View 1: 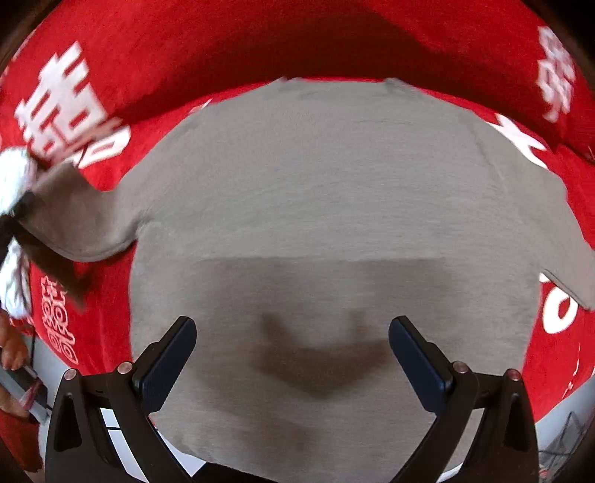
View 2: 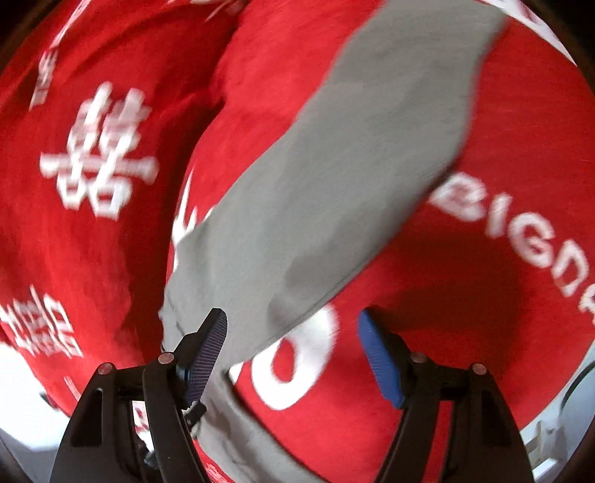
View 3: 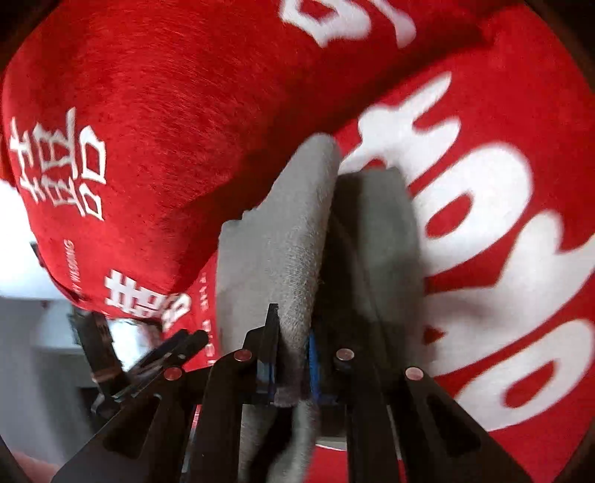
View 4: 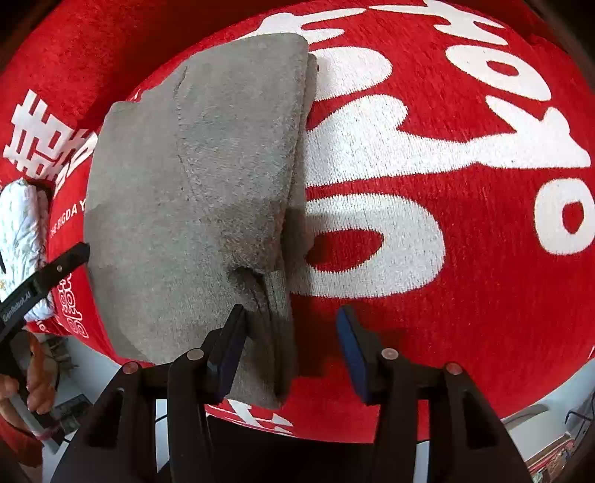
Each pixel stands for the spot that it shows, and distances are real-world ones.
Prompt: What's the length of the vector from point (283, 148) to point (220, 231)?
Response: About 2.1 inches

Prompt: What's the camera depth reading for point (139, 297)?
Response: About 5.8 inches

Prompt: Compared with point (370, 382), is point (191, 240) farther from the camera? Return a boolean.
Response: True

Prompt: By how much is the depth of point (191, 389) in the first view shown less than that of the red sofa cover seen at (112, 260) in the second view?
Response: 5.2 inches

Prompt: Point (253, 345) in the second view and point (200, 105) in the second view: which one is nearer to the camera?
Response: Point (253, 345) in the second view

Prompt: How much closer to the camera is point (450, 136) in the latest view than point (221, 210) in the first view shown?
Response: 3.8 inches

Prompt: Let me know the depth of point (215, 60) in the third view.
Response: About 5.2 inches

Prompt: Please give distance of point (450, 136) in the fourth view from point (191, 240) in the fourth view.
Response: About 5.9 inches

